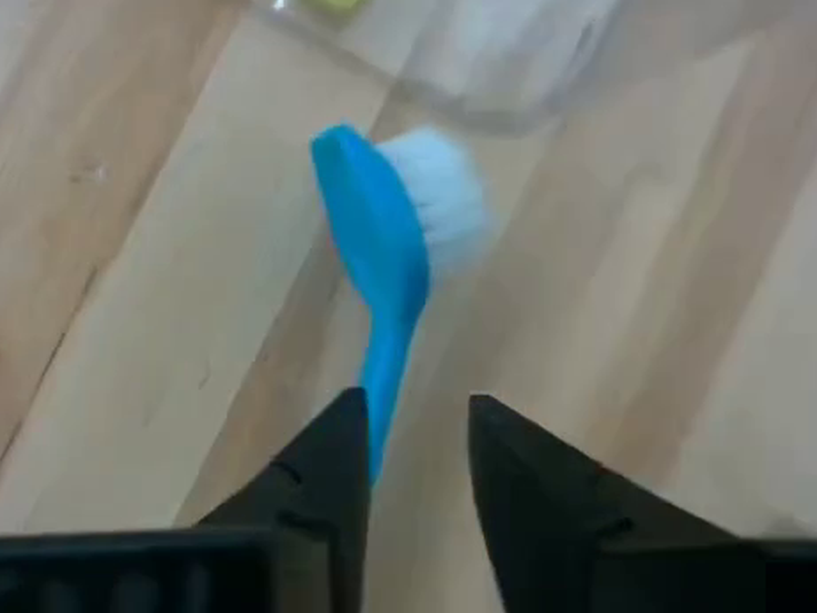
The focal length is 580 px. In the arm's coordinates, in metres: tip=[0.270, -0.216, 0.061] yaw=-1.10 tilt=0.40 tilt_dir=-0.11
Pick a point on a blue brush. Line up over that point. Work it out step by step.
Blue brush: at (401, 190)
Where the gripper would land: (364, 381)
Error right in the image ≈ 0.002 m
Error up in the image ≈ 0.048 m
Image right, in the arm's axes = (cos(yaw), sin(yaw)) = (cos(-1.10), sin(-1.10)) = (0.454, -0.891)
Image up, in the arm's axes = (-sin(yaw), cos(yaw)) = (0.891, 0.454)
Move = error right × image right + error up × image up = 0.002 × (0.454, -0.891) + 0.048 × (0.891, 0.454) = (0.044, 0.020) m
Goal = tip + move = (0.270, -0.216) + (0.044, 0.020) = (0.314, -0.196) m
Distance to move = √(0.044² + 0.020²) = 0.048 m
Lined up to begin with (within 0.02 m)? 0.048 ≥ 0.02, so no
